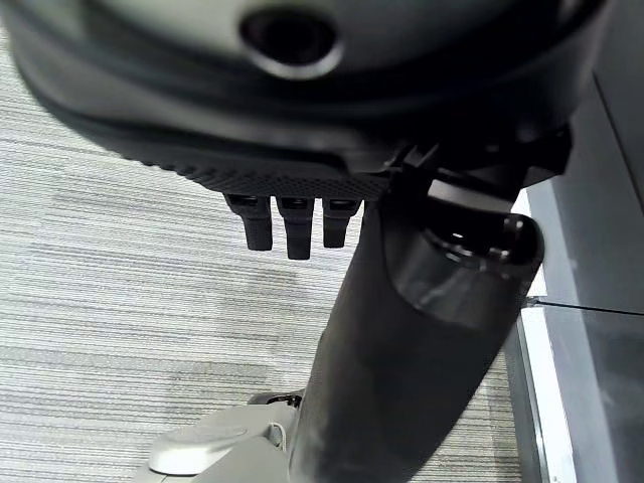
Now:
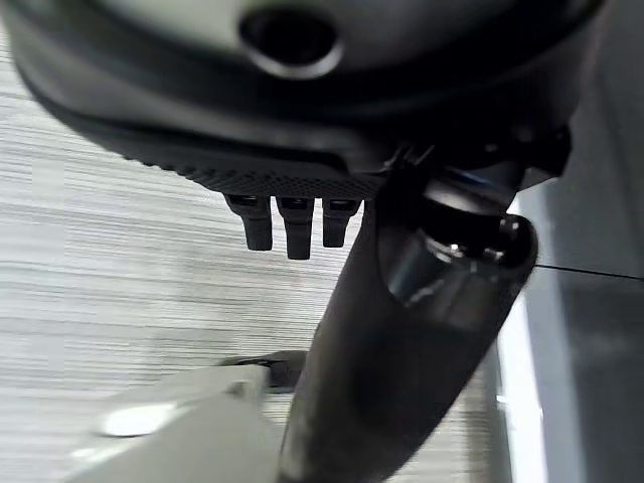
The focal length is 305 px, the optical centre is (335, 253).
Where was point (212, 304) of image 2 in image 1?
[245, 340]
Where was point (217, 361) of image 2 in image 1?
[249, 399]
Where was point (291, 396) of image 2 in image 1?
hidden
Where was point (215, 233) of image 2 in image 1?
[250, 271]
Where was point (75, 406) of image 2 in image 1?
[112, 440]
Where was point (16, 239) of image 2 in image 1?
[66, 275]
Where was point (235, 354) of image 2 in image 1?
[266, 392]
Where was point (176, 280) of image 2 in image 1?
[212, 316]
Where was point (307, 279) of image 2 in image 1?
hidden
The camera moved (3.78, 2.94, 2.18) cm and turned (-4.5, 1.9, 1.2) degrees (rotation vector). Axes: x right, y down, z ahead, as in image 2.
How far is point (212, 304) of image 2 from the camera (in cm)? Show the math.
Same point in image 1: (245, 340)
Lens distortion: small
Without the rotation = (245, 340) rotated by (4.5, -1.9, -1.2) degrees = (237, 317)
Disparity in x = 237 - 212 = 25 px
Pixels from centre = 237 - 335 = -98 px
Depth = (focal length × move right - pixels from centre × move ahead) / disparity = (305 × 3.78 - (-98) × 2.18) / 25 = (1152.9 - (-213.64)) / 25 = 1366.54 / 25 = 54.7 cm
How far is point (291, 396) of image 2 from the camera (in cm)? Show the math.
Same point in image 1: hidden, so can't triangulate
Depth ≈ 51.9 cm
